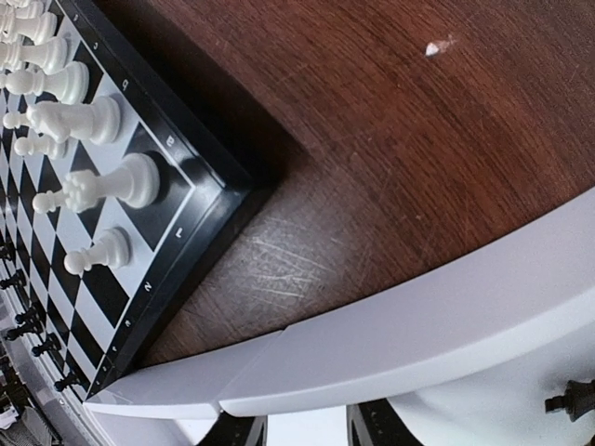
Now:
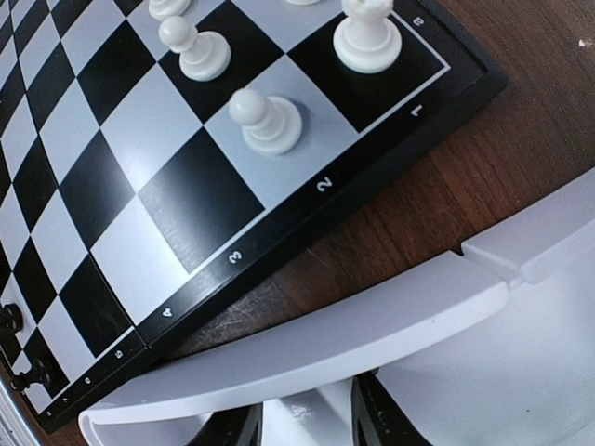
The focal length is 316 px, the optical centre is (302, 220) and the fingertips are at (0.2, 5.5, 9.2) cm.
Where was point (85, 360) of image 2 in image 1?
[92, 370]
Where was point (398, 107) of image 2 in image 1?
[168, 230]
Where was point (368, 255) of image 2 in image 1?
[210, 320]
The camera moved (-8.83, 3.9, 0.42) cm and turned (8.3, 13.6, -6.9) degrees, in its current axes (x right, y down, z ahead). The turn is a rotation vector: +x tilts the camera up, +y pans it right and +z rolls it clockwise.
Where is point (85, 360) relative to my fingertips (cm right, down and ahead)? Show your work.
Same point in image 1: (92, 370)
Lens distortion: too large to triangulate
Estimated depth ~ 10.2 cm
Right of the camera ~ -9.1 cm
Down from the camera ~ 5.9 cm
From the fingertips = (right, down, depth) - fingertips = (-9.1, 5.9, 10.2) - (0.2, 5.5, 9.2) = (-9.3, 0.4, 1.0) cm
Would the fingertips close on that exact spot? no
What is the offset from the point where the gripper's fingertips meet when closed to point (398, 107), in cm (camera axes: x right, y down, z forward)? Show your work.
Same point in image 1: (168, 230)
Lens distortion: significant, but it mostly cancels in the depth
Without the rotation = (168, 230) rotated by (-8.3, -13.6, 6.9) degrees = (62, 257)
Shift in x = 62 - 398 = -336 px
Pixels from centre = 62 - 302 = -240 px
Depth = (focal length * move right - pixels from centre * move ahead) / shift = (316 * (-8.83) - (-240) * 0.42) / (-336) = (-2790.28 - (-100.8)) / (-336) = -2689.48 / (-336) = 8.0 cm
Right of the camera ~ 2.6 cm
Down from the camera ~ -3.1 cm
From the fingertips = (right, down, depth) - fingertips = (2.6, -3.1, 8.0) - (0.2, 5.5, 9.2) = (2.4, -8.6, -1.2) cm
Would the fingertips close on that exact spot? no
